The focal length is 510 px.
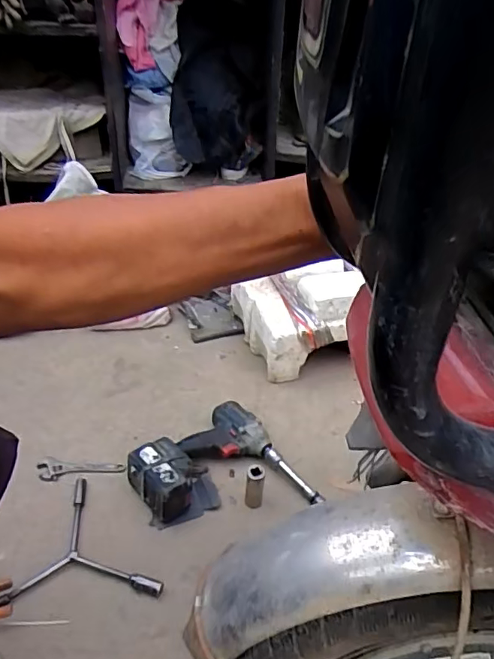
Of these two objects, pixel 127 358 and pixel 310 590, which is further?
pixel 127 358

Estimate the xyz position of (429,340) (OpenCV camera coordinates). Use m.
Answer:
(0.045, 0.003, 0.123)

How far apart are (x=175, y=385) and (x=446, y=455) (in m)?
0.90

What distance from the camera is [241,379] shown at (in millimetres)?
1041

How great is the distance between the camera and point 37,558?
2.361 feet

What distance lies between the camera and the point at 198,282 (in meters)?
0.33

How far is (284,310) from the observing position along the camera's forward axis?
100.4cm

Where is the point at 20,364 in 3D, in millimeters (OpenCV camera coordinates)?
(-468, 71, 1050)

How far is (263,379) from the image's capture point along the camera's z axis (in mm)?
1040

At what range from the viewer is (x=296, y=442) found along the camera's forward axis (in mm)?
939

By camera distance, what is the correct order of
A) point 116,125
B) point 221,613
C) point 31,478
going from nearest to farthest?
point 221,613, point 31,478, point 116,125

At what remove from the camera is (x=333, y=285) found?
1.05 metres

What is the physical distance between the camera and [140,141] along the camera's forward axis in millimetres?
1222

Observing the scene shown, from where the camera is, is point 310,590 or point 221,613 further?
point 221,613

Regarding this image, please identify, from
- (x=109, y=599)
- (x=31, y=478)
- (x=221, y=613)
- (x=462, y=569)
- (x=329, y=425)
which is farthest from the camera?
(x=329, y=425)

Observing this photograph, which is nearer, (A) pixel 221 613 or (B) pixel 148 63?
(A) pixel 221 613

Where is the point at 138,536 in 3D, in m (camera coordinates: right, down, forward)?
(-0.163, 0.310, 0.761)

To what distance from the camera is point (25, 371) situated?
103.9 cm

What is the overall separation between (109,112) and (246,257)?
102.4 cm

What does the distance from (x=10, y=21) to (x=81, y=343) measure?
2.075 ft

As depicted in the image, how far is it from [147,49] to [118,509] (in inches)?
42.48

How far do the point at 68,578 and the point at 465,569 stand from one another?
590 millimetres

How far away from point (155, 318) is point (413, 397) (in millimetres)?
1070
